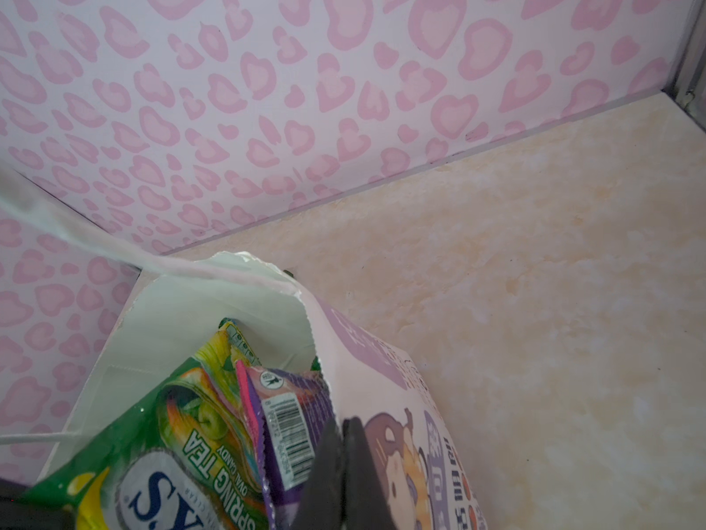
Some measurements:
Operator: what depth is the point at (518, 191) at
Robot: The point at (518, 191) sits 0.438 m from the camera.
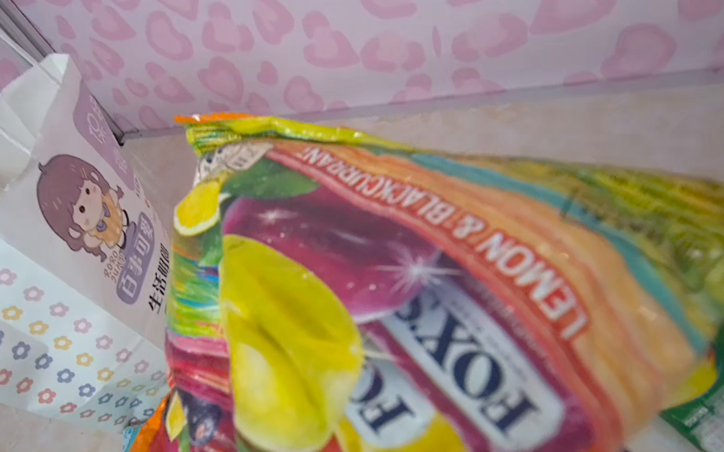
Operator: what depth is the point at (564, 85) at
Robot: The point at (564, 85) sits 0.574 m from the camera.
